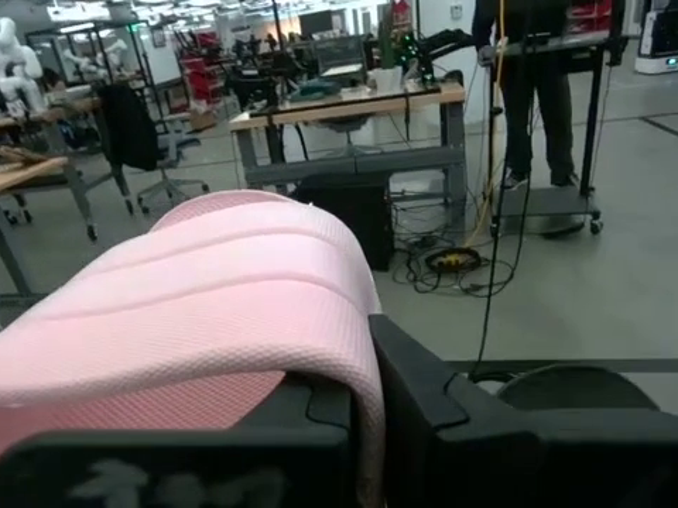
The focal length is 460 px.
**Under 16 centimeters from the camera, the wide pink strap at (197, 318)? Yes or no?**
Yes

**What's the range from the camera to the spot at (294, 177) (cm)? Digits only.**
257.0

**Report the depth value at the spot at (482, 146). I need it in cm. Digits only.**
301.4

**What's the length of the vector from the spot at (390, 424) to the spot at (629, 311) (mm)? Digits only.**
2203

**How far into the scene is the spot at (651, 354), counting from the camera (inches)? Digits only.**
66.6

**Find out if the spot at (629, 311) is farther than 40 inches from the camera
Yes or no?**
Yes

